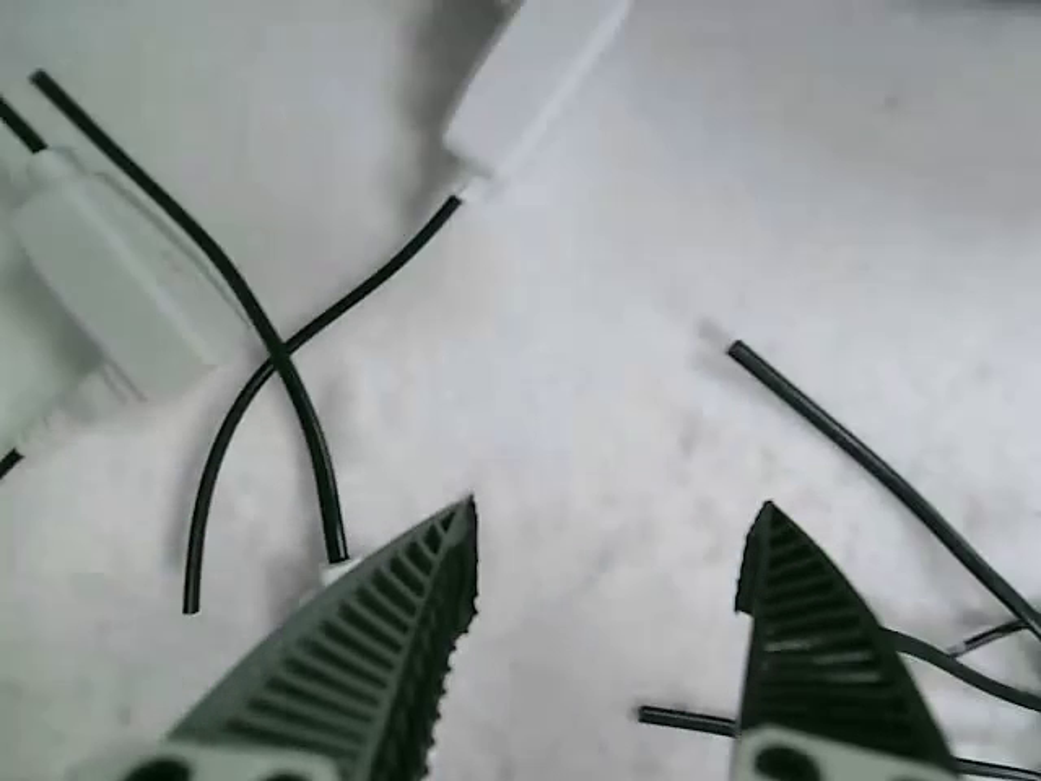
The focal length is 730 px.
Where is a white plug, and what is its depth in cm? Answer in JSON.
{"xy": [544, 49], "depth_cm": 16.4}
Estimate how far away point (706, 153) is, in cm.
19.0
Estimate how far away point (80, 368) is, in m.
0.20
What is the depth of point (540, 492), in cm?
20.2
